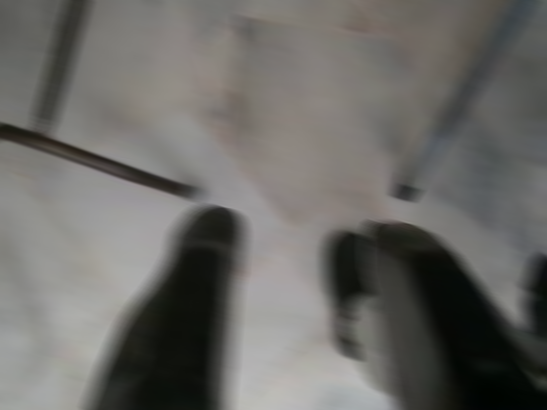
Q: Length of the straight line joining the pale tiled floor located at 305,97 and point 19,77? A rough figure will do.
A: 48 cm
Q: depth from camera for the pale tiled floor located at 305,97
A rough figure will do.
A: 67 cm
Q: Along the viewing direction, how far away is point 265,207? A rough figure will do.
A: 68 cm
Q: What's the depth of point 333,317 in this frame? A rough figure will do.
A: 68 cm
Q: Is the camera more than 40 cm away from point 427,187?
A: yep
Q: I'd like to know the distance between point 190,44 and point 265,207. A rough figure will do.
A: 29 cm
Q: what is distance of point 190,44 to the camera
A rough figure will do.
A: 68 cm
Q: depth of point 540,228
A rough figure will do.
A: 66 cm
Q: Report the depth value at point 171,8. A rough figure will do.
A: 68 cm
